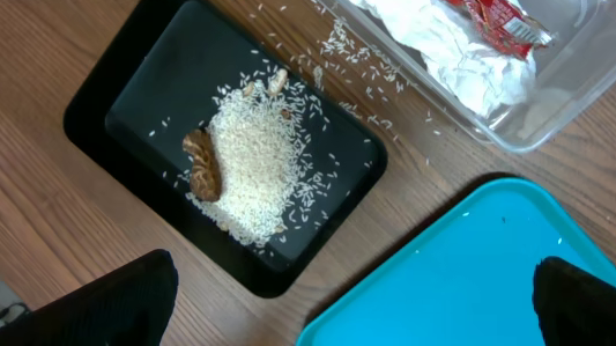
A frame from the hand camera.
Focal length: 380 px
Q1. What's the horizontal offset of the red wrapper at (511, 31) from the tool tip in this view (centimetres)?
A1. Approximately 12.3 centimetres right.

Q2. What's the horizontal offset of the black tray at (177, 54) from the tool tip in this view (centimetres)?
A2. Approximately 18.2 centimetres left.

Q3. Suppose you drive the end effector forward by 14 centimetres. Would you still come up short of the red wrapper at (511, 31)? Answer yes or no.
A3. Yes.

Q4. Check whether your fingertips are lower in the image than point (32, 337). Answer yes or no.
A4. No.

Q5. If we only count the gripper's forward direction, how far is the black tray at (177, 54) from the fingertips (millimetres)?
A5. It's 303 millimetres.

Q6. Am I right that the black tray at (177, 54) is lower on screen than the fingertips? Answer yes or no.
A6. No.

